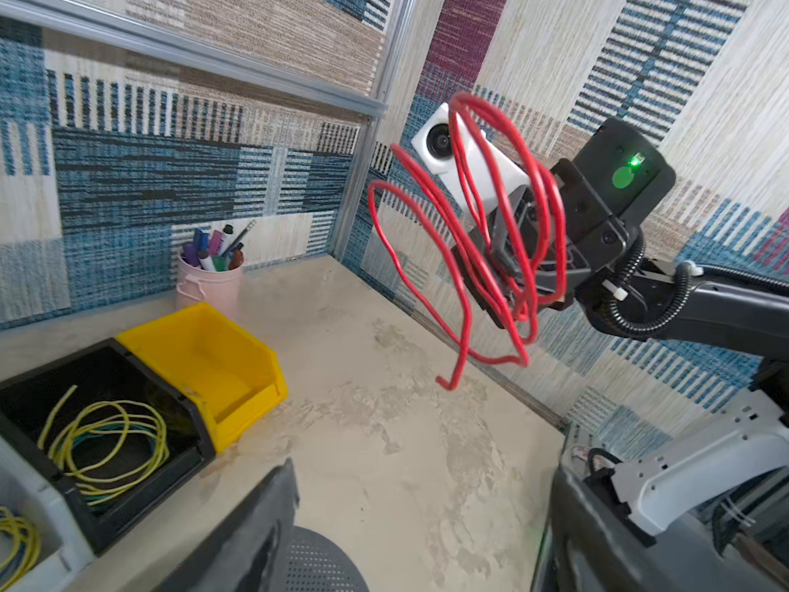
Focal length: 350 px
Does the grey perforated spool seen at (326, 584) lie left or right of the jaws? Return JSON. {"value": "left"}
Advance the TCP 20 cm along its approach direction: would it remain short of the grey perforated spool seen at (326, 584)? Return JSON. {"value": false}
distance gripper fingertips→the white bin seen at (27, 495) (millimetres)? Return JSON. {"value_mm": 408}
